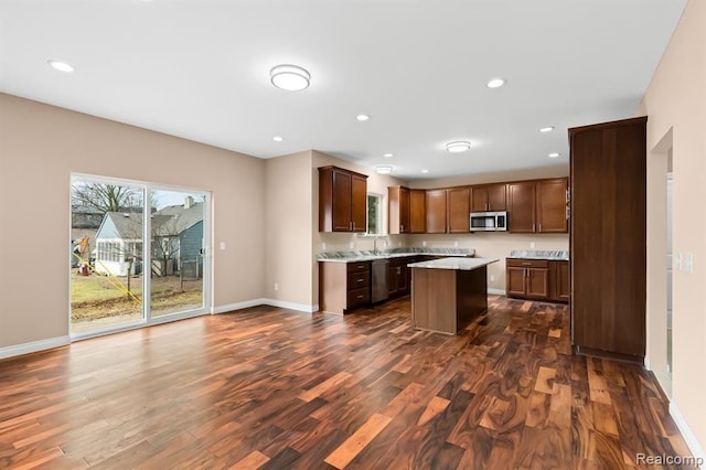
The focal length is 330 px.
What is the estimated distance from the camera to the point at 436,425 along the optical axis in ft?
7.15

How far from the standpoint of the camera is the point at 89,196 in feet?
13.5

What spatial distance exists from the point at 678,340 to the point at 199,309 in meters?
5.61

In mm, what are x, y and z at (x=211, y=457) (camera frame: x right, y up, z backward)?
(-798, -1252, -1863)

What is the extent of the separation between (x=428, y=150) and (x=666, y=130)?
131 inches

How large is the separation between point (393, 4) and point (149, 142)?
3.93 metres

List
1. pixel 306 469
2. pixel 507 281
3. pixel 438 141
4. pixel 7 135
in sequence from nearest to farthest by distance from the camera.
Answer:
pixel 306 469
pixel 7 135
pixel 438 141
pixel 507 281

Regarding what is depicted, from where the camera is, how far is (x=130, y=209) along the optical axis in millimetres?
4520

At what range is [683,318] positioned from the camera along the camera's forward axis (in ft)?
6.98

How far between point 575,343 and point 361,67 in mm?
3455

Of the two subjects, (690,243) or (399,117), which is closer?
(690,243)

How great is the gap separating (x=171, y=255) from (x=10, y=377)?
2.33 metres

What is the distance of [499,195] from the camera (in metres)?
7.00

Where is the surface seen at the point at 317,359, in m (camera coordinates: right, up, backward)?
(-0.37, -1.27, -3.39)

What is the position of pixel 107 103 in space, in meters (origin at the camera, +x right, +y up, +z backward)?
(-2.67, 1.44, -3.60)

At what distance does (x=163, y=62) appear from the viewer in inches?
109

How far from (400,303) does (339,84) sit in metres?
4.25

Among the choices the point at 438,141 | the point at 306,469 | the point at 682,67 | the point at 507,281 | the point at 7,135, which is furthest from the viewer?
the point at 507,281

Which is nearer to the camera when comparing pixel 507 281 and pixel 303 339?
pixel 303 339

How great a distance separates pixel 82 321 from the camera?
411cm

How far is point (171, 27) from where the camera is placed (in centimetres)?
231

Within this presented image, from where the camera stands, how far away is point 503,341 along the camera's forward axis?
3.93 m

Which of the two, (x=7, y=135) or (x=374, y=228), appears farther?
(x=374, y=228)
